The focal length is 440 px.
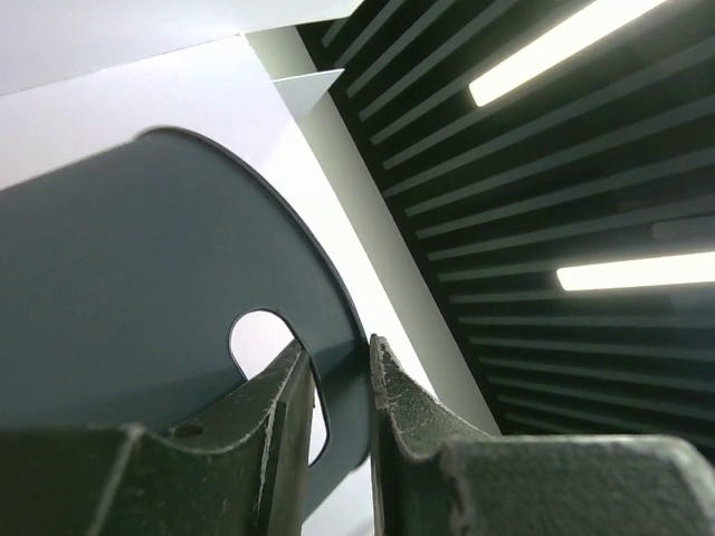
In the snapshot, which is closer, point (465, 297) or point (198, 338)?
point (198, 338)

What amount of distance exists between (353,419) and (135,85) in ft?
2.76

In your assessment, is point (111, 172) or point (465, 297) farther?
point (465, 297)

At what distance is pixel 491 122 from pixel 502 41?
37.5 cm

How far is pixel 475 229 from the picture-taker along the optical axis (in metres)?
2.65

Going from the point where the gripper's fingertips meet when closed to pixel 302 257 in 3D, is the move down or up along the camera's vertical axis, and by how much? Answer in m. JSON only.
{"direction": "up", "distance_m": 0.029}

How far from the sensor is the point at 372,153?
3.03m

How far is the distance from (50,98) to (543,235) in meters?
2.14

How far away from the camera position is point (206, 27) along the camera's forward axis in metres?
0.79

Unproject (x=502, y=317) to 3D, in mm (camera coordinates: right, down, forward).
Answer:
(893, 299, 2828)

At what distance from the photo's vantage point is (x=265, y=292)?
0.12 meters

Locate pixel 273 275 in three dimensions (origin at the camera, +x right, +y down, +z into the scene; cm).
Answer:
(-2.6, 0.1, 12.5)

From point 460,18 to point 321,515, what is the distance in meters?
2.15

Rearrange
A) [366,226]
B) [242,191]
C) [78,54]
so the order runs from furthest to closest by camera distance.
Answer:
[366,226] > [78,54] > [242,191]

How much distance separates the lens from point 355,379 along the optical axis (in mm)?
128

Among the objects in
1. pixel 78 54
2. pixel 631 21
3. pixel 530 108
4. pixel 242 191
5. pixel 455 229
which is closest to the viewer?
pixel 242 191

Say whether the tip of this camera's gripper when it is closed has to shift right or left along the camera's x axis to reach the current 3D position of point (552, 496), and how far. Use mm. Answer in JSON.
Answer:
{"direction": "right", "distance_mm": 21}

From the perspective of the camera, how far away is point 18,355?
0.331 ft

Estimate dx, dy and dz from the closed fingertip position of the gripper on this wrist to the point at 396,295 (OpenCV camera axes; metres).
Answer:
(0.225, 0.139, 2.872)

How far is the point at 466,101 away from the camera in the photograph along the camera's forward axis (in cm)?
224.3

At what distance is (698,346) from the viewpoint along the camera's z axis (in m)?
1.98

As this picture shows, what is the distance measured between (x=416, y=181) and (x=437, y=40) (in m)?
0.83

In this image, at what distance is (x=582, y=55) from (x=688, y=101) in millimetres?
416

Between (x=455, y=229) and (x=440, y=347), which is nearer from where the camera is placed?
(x=455, y=229)

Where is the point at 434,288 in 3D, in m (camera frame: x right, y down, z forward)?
(0.506, 0.124, 3.189)

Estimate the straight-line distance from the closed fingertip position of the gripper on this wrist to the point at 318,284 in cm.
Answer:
3.0

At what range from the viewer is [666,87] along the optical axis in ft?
5.26
